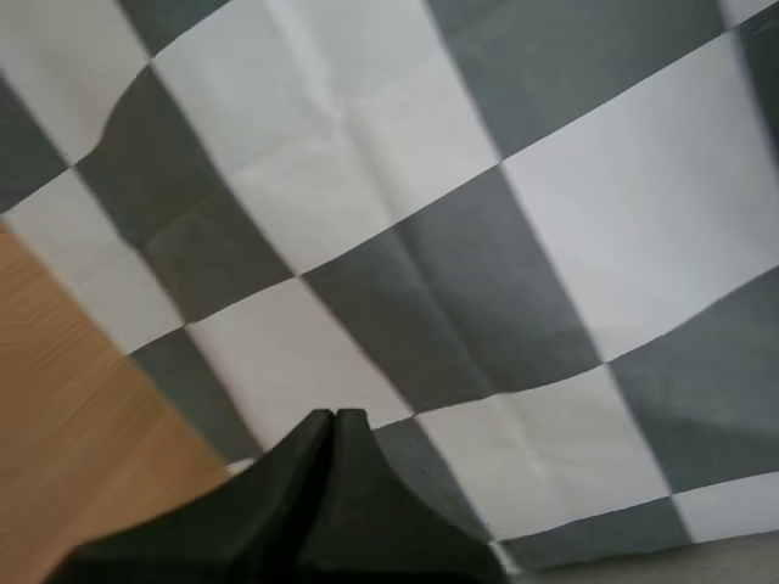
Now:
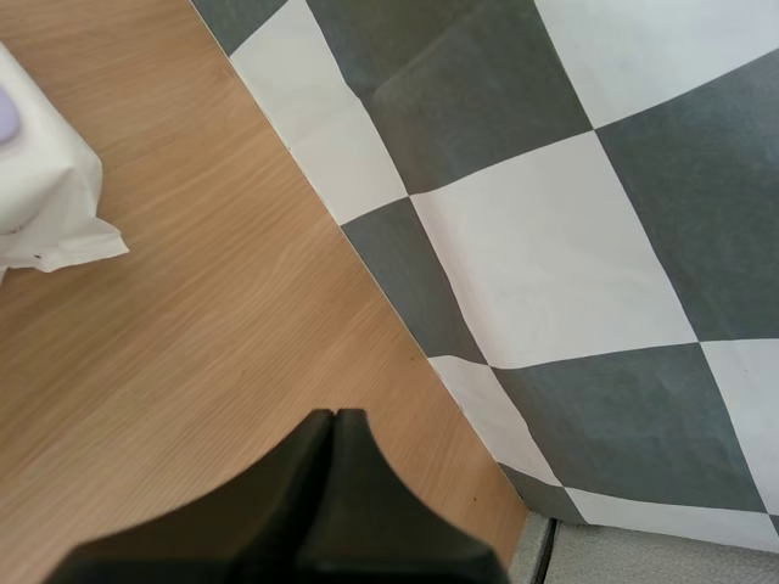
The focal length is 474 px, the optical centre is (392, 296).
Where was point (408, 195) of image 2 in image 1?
[182, 325]
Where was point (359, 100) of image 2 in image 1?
[132, 252]
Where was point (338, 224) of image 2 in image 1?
[124, 355]
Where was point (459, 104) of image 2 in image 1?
[207, 258]
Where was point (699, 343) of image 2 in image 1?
[416, 415]
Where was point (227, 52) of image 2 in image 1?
[0, 212]
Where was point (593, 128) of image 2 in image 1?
[296, 275]
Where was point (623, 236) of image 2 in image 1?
[340, 346]
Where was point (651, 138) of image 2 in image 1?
[334, 280]
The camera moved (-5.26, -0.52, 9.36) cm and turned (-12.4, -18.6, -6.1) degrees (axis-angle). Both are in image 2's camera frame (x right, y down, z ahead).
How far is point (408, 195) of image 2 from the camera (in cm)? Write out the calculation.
Same point in image 1: (182, 325)
Lens distortion: small
Corrected for the turn = (182, 325) rotated by (12.4, 18.6, 6.1) degrees = (350, 210)
Parallax in x = 350 - 408 = -58 px
Pixels from centre = 350 - 392 = -42 px
Depth = (focal length * move right - pixels from centre * move ahead) / parallax = (474 * (-5.26) - (-42) * 9.36) / (-58) = (-2493.24 - (-393.12)) / (-58) = -2100.12 / (-58) = 36.2 cm
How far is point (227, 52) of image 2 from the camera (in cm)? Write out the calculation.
Same point in image 1: (0, 212)
Lens distortion: small
Corrected for the turn = (0, 212) rotated by (12.4, 18.6, 6.1) degrees = (208, 96)
Parallax in y = 96 - 52 = 44 px
Pixels from centre = 96 - 296 = -200 px
Depth = (focal length * move down - pixels from centre * move ahead) / parallax = (474 * (-0.52) - (-200) * 9.36) / 44 = (-246.48 - (-1872)) / 44 = 1625.52 / 44 = 36.9 cm
